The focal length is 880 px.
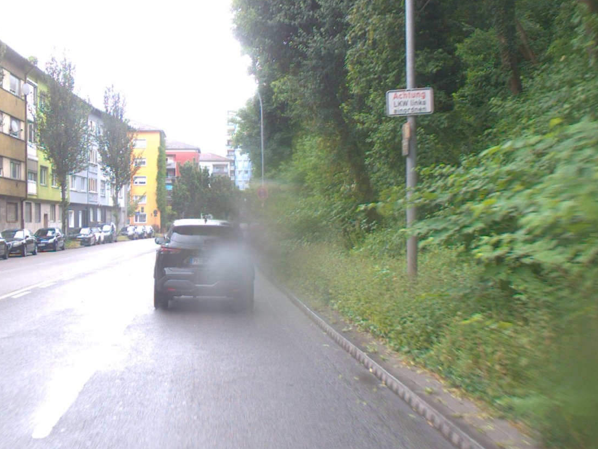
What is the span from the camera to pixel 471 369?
7867mm

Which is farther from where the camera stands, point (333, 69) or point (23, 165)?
point (23, 165)

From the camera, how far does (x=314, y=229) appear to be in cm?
2563

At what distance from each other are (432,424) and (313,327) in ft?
21.9

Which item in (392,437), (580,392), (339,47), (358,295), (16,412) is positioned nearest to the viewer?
(580,392)

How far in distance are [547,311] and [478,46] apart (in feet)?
128

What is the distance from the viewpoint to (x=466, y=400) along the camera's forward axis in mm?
7444

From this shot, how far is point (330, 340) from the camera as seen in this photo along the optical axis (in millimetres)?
12274

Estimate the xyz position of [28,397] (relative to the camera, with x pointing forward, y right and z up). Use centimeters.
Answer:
(780, -244, -149)

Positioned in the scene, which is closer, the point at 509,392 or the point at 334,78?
the point at 509,392

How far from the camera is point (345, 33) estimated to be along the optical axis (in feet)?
78.7

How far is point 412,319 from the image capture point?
10030mm

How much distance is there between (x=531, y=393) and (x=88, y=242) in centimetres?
6364

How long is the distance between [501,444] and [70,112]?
58.9 metres

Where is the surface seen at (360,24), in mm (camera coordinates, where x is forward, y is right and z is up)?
(22071, 1499, 4730)

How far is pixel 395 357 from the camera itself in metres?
9.86

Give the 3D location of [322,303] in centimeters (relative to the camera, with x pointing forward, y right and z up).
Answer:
(1543, 41, -130)

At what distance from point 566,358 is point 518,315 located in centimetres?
244

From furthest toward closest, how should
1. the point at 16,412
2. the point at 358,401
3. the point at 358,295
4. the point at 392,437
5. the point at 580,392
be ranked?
the point at 358,295
the point at 358,401
the point at 16,412
the point at 392,437
the point at 580,392

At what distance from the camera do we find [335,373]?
30.9 ft

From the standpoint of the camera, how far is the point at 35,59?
70442 mm

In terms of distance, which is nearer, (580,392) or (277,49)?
(580,392)

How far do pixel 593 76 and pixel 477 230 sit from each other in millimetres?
8711
